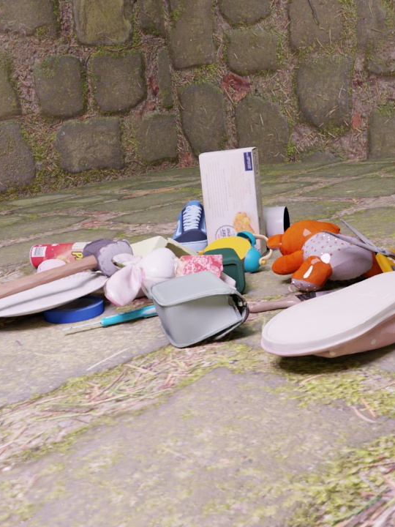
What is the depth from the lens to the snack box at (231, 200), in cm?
129.4
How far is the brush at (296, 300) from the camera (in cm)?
95.1
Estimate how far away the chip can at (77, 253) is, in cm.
140.4
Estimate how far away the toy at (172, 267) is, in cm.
99.4
